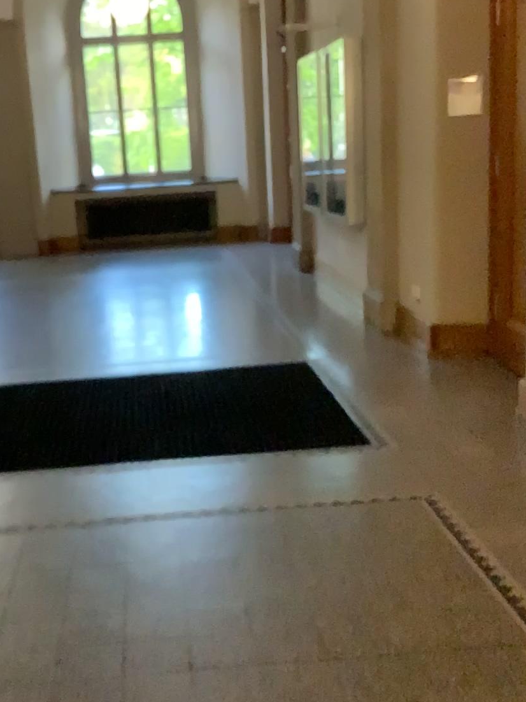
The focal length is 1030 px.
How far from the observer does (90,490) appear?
4486mm

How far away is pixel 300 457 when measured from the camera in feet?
15.7

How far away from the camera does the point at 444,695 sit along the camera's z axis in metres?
2.77

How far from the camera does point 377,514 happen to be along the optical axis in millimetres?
4071

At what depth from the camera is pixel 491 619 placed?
319 cm

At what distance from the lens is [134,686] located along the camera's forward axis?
9.37ft

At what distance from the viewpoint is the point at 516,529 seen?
3.88m

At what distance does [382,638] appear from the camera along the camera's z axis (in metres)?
3.09

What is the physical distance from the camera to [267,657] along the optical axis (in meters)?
3.00
